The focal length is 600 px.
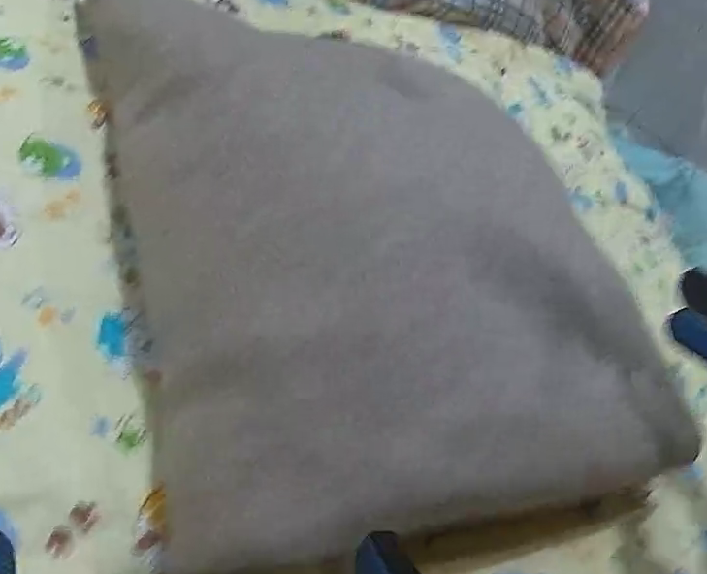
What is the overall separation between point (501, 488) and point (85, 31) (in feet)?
0.93

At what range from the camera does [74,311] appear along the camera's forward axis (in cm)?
19.2

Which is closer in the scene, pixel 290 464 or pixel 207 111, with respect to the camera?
pixel 290 464

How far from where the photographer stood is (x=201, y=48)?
0.919 feet

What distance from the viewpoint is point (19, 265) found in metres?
0.19

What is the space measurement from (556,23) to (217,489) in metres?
0.54

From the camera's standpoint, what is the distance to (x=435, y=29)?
17.96 inches

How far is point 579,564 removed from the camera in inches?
9.17

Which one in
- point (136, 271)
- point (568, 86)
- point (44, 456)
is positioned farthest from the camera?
point (568, 86)

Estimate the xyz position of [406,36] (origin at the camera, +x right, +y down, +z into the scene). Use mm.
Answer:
(50, -191, 429)

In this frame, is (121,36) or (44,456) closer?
(44,456)

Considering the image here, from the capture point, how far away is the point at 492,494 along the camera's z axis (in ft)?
0.63

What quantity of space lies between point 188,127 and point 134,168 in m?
0.03

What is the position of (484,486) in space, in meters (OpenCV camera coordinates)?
(0.047, 0.064, 0.190)

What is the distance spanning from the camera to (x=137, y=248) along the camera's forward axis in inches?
8.45

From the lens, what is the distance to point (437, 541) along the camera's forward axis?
0.21 meters

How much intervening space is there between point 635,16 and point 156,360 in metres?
0.60

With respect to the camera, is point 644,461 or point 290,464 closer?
point 290,464

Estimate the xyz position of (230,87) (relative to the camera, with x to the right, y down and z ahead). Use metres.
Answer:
(-0.053, -0.094, 0.263)

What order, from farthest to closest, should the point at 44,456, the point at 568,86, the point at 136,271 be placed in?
the point at 568,86
the point at 136,271
the point at 44,456

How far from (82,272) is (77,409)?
0.06 metres

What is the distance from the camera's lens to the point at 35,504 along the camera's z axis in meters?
0.15

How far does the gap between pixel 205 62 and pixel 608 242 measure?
0.998 ft
